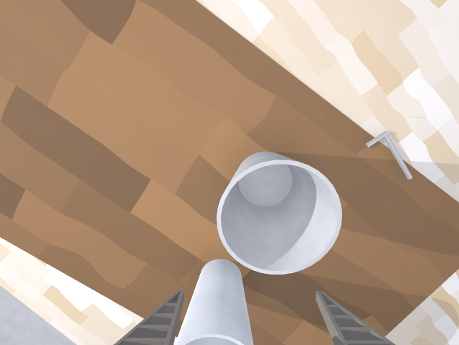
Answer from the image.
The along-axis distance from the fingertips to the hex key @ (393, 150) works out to 14.6 cm.
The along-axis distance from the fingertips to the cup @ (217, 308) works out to 7.5 cm.
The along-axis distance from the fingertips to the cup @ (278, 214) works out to 13.1 cm.
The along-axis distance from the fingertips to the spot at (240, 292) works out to 11.2 cm.
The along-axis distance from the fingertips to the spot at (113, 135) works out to 15.4 cm.
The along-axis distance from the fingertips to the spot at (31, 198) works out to 15.9 cm.
